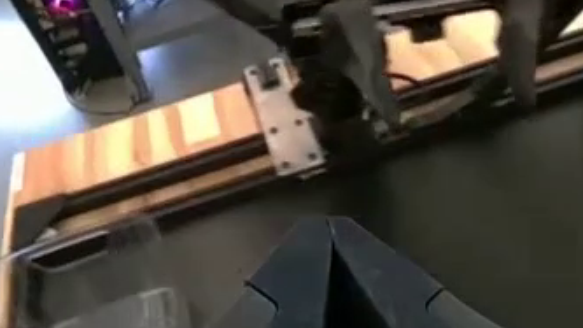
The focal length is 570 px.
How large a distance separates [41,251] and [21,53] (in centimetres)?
212.4

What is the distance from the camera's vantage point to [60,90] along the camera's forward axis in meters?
2.202

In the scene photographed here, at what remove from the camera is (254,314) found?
0.067 m

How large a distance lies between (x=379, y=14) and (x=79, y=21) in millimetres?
1869

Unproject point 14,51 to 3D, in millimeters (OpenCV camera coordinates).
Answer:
(-1223, -495, 2445)

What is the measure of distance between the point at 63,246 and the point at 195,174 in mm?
159

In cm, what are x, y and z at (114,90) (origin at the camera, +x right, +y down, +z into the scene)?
(-67.4, -28.0, 213.3)

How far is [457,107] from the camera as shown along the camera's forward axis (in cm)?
61.7

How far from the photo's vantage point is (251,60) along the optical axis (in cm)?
208.7

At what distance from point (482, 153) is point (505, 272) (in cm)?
14.2

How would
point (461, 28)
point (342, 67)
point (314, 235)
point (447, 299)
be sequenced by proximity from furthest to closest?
point (461, 28) → point (342, 67) → point (314, 235) → point (447, 299)

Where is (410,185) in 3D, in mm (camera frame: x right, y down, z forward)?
(124, 22, 597)

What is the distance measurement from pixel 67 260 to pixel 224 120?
245mm

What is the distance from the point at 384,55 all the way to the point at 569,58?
1.384 feet

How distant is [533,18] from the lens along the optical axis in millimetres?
325

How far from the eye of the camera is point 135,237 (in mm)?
607

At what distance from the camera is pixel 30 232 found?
613 millimetres

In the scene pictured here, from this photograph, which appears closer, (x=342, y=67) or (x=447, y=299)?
(x=447, y=299)

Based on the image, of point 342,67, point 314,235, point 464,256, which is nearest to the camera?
point 314,235

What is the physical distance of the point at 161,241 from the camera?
606 mm

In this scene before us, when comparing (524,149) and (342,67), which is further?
(524,149)

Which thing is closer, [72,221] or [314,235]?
[314,235]

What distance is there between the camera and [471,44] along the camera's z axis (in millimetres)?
677
